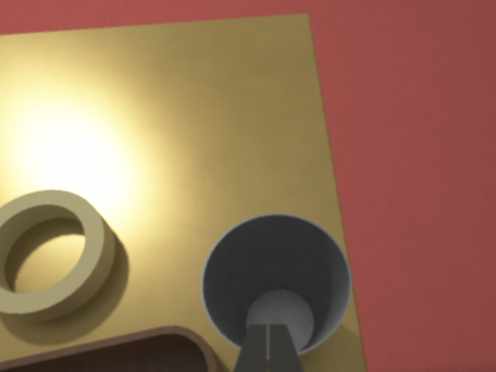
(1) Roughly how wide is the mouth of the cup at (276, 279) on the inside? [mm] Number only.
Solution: 82
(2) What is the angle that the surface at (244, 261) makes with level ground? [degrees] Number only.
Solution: 81
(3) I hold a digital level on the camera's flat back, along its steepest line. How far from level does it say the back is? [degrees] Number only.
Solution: 32
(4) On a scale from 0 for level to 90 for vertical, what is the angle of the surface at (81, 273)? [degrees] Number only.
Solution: 1
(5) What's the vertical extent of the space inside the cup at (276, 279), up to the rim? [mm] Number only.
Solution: 100
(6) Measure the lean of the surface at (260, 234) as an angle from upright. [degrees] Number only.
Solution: 7
